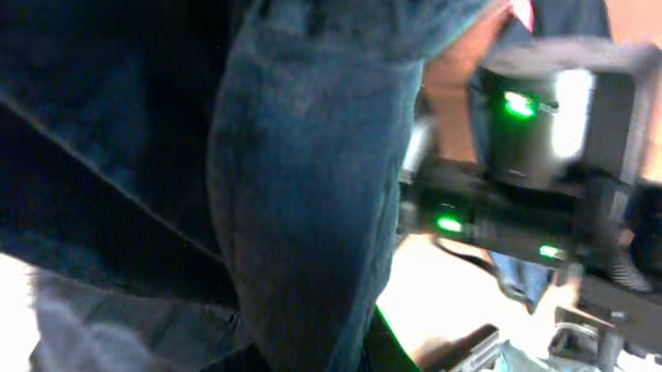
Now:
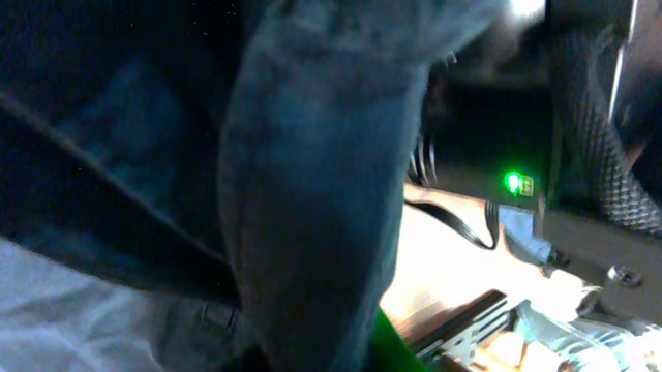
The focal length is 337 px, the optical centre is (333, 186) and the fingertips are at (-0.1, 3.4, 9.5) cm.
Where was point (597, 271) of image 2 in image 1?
[607, 312]
